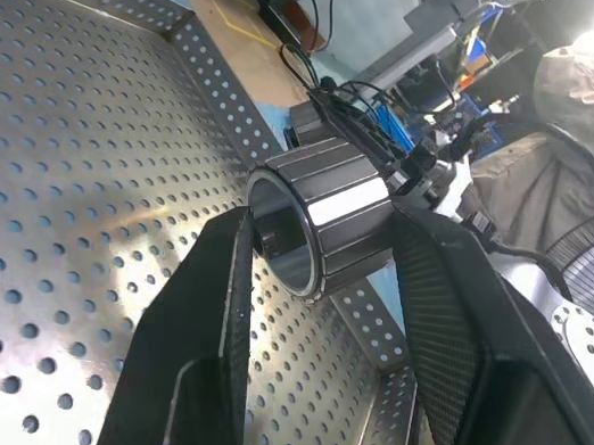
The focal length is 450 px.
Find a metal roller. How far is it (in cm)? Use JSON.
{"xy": [320, 203], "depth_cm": 9.5}
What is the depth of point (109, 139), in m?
0.267
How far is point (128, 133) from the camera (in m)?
0.286
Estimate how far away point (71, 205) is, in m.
0.215
